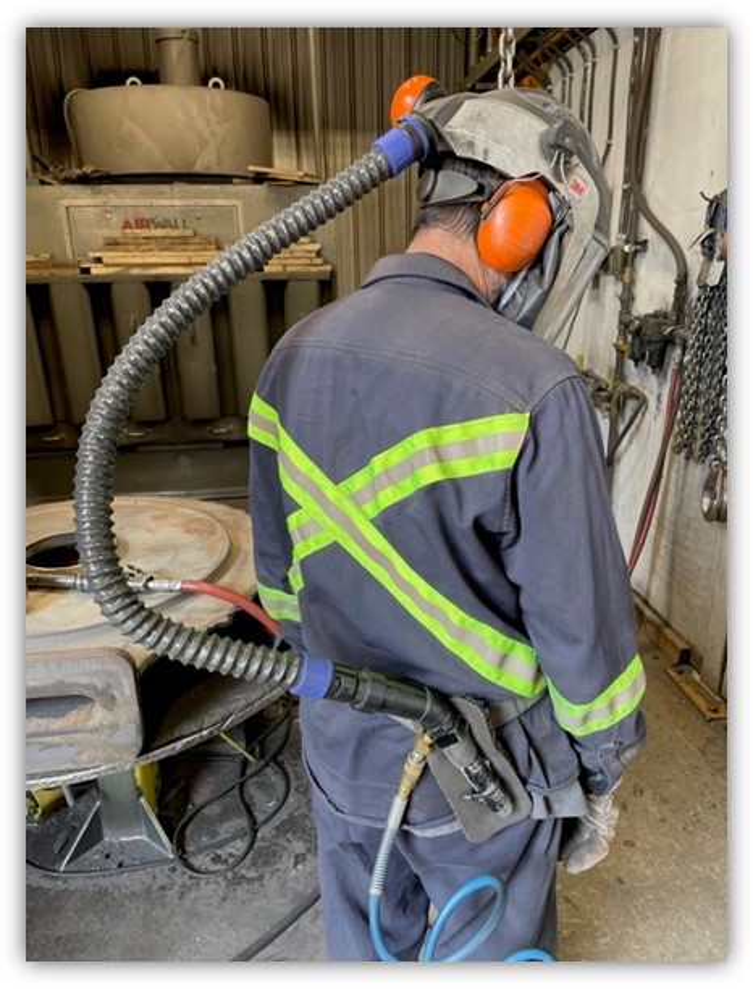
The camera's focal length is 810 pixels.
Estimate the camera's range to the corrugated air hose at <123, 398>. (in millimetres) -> 911 mm
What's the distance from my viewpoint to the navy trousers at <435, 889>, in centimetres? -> 118.6 cm
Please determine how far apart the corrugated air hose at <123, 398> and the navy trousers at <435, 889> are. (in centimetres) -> 82.5 cm
